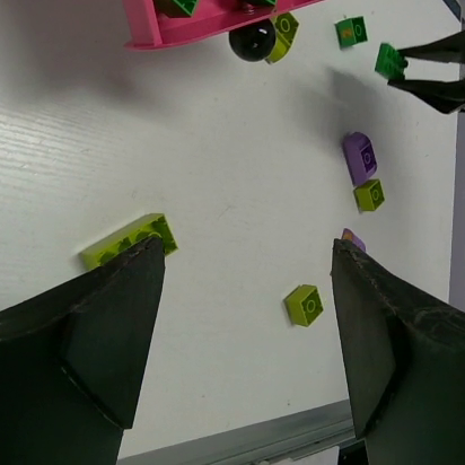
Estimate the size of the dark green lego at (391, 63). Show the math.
Actual size ~ 3.4 cm
Edges: (388, 79), (395, 50)
Size in the image = sqrt((395 - 388)**2 + (79 - 50)**2) = 30 px
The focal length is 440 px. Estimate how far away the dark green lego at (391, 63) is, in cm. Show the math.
Distance = focal length * actual size / size in the image = 440 * 3.4 / 30 = 49.9 cm
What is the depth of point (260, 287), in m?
0.448
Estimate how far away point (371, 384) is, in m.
0.093
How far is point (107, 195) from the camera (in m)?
0.332
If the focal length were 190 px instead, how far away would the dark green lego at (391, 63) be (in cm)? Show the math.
Distance = focal length * actual size / size in the image = 190 * 3.4 / 30 = 21.5 cm
